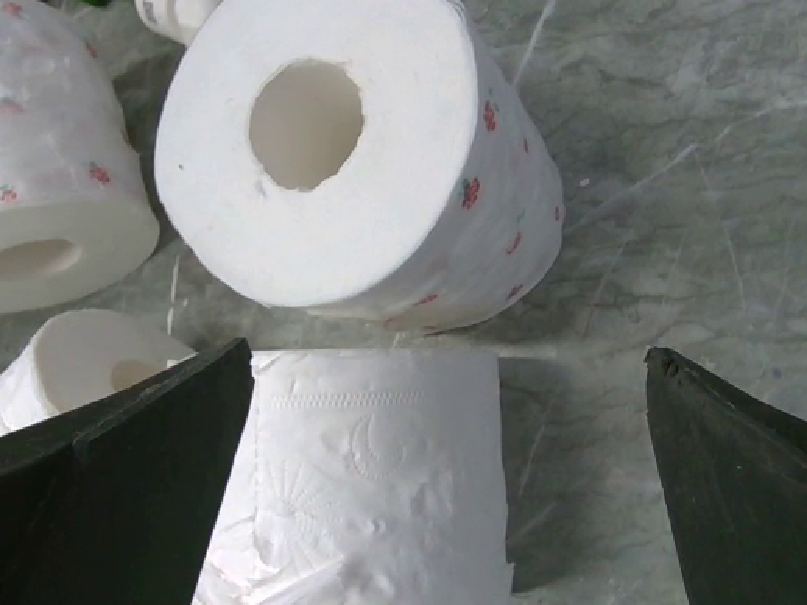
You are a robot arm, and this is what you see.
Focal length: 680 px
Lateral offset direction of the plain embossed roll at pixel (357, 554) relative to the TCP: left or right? Left.
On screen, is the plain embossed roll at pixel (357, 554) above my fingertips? No.
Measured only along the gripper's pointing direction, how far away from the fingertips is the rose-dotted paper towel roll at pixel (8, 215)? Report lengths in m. Roughly 0.11 meters.
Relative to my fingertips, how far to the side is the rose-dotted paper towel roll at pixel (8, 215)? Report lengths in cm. 18 centimeters to the left.
